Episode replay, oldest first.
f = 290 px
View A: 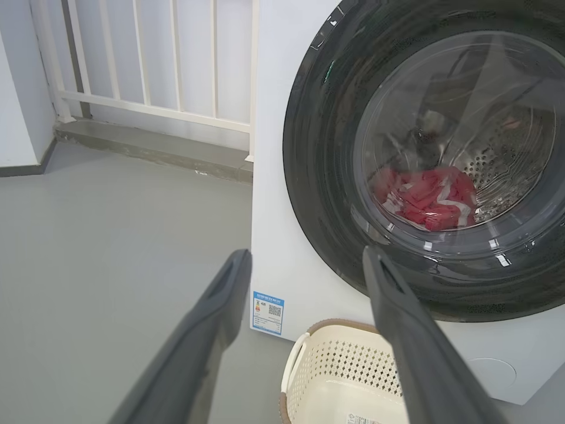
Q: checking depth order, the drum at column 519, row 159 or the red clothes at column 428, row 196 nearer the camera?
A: drum
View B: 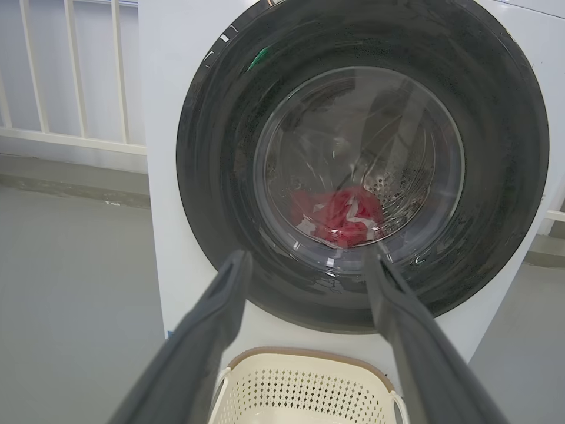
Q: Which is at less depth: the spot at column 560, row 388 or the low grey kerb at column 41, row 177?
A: spot at column 560, row 388
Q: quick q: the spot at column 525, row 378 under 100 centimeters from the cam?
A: Yes
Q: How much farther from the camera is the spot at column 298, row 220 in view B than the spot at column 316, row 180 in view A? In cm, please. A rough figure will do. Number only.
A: 9
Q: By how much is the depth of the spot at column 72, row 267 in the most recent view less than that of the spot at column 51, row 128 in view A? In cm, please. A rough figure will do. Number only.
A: 42
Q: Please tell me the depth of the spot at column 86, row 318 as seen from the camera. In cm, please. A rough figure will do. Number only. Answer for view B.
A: 72
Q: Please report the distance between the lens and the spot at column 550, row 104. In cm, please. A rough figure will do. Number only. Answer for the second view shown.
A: 30
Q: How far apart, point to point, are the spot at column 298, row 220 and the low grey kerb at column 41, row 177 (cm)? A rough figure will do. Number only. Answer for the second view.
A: 112
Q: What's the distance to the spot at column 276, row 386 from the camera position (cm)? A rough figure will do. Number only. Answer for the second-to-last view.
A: 54
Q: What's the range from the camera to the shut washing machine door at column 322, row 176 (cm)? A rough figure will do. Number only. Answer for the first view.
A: 39
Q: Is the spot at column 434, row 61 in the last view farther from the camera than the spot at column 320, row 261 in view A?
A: No
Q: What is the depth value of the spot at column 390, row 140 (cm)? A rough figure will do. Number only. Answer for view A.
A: 41
